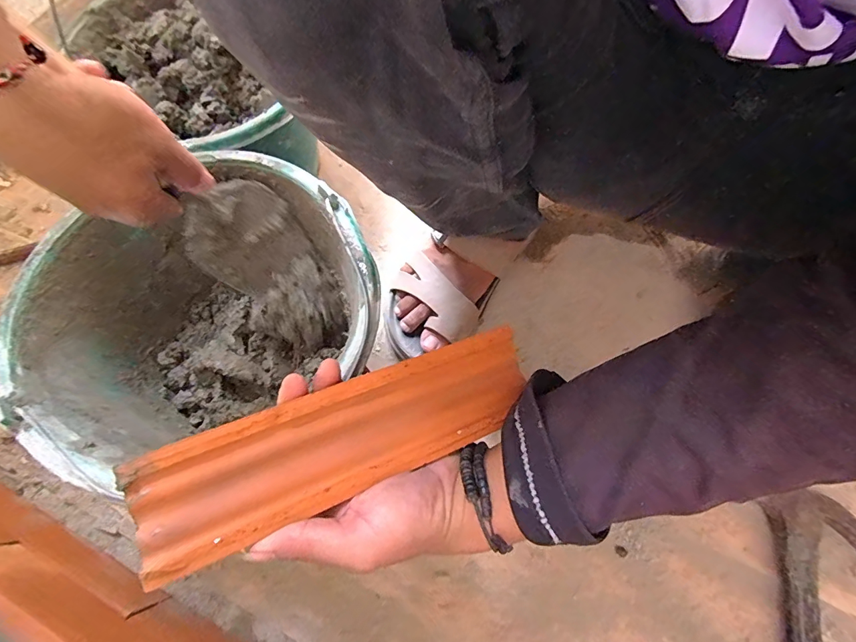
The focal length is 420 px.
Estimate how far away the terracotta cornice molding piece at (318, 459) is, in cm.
23.8
